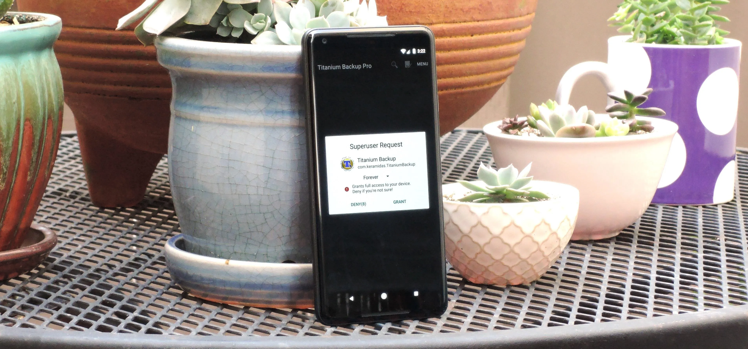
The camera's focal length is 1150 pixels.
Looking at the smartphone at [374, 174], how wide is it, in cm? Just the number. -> 7.1
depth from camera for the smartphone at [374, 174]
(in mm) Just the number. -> 638
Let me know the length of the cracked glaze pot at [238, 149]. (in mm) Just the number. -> 123
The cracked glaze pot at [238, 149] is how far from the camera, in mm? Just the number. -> 641
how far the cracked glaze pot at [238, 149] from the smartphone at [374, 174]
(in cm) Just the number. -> 7.7
